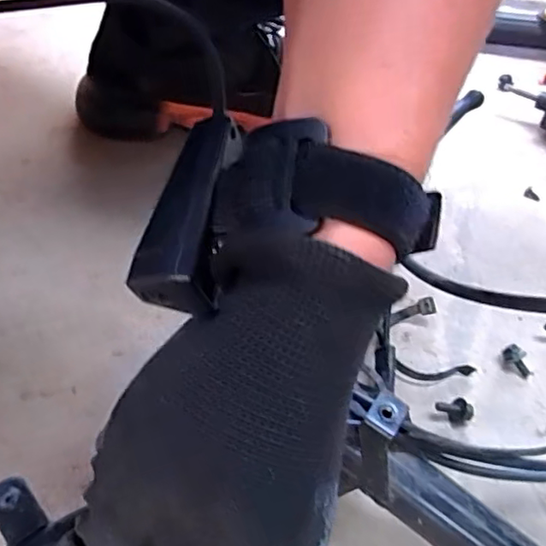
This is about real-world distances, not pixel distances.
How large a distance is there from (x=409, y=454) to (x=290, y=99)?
170 millimetres

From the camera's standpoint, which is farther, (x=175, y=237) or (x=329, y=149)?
(x=175, y=237)

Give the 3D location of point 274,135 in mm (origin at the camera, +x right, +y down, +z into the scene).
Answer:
(0, -40, 178)

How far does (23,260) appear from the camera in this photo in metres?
0.425

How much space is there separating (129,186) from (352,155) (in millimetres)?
347

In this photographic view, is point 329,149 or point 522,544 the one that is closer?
point 329,149

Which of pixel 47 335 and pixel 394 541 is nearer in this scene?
pixel 394 541

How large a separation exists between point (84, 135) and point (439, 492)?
16.23 inches

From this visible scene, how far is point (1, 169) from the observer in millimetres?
487

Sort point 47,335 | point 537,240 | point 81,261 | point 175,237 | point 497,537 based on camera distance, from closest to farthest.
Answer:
point 175,237 → point 497,537 → point 47,335 → point 81,261 → point 537,240

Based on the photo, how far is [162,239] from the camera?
0.212 meters

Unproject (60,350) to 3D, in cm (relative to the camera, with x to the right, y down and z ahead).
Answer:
(-13.0, 4.7, 37.2)

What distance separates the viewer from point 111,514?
0.157m

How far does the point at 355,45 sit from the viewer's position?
0.580ft

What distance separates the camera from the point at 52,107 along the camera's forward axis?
554 mm

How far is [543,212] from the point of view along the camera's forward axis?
50.6 cm

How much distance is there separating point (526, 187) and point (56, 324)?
1.299ft

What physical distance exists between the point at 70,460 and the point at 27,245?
0.584 feet

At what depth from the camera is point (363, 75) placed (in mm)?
175

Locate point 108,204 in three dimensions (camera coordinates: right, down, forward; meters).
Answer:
(-0.128, -0.054, 0.473)

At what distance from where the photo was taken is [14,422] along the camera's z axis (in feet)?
1.106

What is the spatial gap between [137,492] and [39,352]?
0.792ft

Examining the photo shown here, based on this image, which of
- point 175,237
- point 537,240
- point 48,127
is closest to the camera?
point 175,237
